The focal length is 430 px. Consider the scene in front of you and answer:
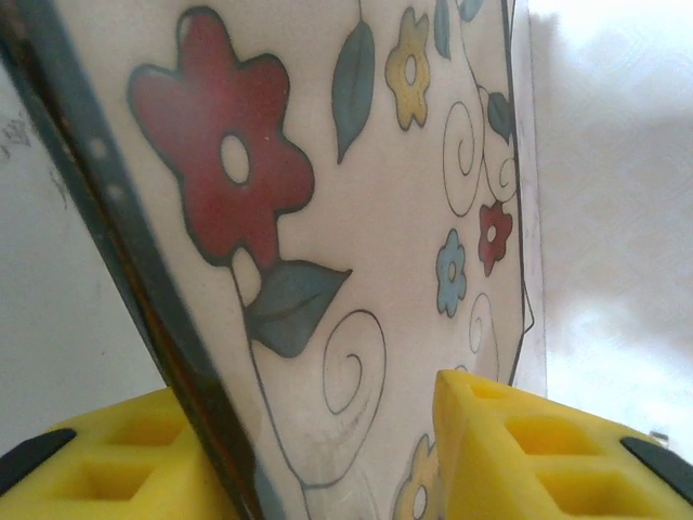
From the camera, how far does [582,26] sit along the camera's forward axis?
0.31 m

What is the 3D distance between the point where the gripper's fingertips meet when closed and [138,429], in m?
0.04

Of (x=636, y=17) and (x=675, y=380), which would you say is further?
(x=675, y=380)

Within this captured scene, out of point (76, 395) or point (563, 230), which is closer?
point (76, 395)

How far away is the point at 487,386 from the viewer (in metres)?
0.08

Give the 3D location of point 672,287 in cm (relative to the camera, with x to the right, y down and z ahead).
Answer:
(27.4, 2.5, 35.1)

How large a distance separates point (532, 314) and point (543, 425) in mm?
363

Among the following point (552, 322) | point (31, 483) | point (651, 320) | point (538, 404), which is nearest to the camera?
point (31, 483)

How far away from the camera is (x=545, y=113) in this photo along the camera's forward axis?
0.35 meters

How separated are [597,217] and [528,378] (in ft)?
0.55

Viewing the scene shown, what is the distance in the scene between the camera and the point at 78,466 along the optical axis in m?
0.06

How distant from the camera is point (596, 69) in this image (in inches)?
12.39

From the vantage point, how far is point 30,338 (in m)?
0.10

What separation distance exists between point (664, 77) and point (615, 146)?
0.179ft

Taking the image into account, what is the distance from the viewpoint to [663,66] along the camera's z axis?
11.44 inches

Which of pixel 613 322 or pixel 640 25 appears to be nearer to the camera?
pixel 640 25

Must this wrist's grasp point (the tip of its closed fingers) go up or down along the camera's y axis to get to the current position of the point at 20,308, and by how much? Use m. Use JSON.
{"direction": "up", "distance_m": 0.018}

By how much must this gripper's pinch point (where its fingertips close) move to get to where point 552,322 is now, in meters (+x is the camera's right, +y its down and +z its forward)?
(0.215, 0.037, 0.342)

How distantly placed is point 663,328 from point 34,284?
451 millimetres

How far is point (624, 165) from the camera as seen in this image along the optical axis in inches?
13.08

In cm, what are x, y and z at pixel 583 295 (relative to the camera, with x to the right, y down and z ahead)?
(22.8, 3.5, 40.3)

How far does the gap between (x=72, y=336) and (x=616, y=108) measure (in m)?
0.37

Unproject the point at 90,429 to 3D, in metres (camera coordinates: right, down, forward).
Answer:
(-0.040, 0.027, 0.066)

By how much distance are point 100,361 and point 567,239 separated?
1.279ft

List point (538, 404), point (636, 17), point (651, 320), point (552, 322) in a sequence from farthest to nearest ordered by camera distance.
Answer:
1. point (552, 322)
2. point (651, 320)
3. point (636, 17)
4. point (538, 404)

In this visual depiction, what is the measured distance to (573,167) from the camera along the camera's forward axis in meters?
0.36

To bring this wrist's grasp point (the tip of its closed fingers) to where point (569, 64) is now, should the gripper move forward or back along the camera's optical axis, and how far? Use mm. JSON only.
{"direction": "forward", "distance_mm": 229}
